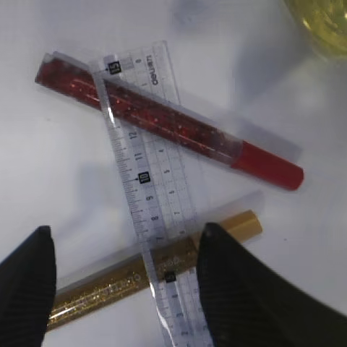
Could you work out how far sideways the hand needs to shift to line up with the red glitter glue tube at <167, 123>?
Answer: 2.0 cm to the right.
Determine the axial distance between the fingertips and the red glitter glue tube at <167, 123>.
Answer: Something like 5.4 cm.
